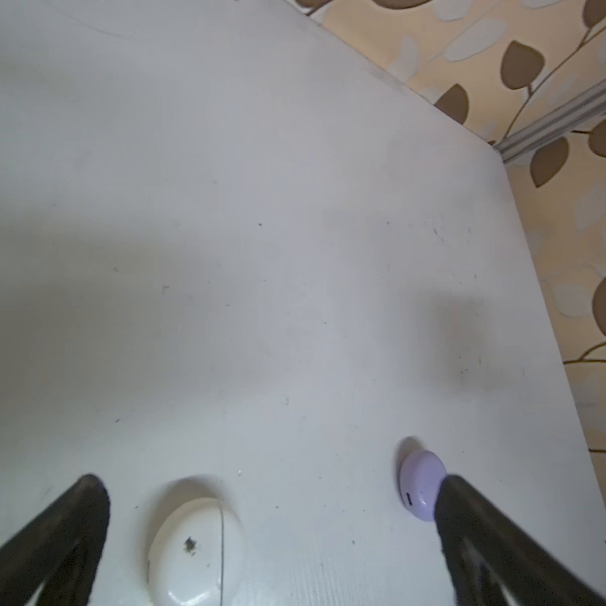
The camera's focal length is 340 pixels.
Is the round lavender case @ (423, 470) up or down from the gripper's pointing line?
Down.

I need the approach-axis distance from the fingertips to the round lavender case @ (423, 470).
~0.125 m.

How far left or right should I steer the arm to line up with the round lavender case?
Right by 0.124 m.

